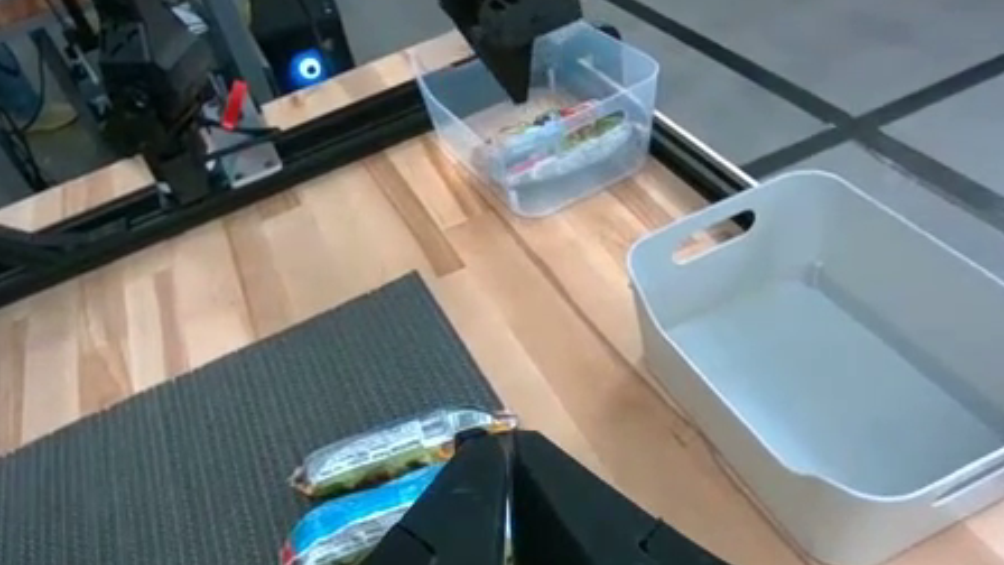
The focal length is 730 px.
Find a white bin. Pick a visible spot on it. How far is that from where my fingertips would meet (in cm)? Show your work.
Where the fingertips would meet: at (517, 466), depth ≈ 10.9 cm
White bin: at (884, 384), depth ≈ 40.8 cm
Forward = object depth - fingertip depth = 40.8 - 10.9 = 29.9 cm
Right of the fingertips ≈ 23.6 cm
Down from the fingertips ≈ 0.5 cm
Total distance = sqrt(forward^2 + right^2 + down^2) = sqrt(29.9^2 + 23.6^2 + 0.5^2) = 38.1 cm
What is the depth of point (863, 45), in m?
2.19
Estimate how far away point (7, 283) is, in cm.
65.0
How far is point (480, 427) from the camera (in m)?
0.42
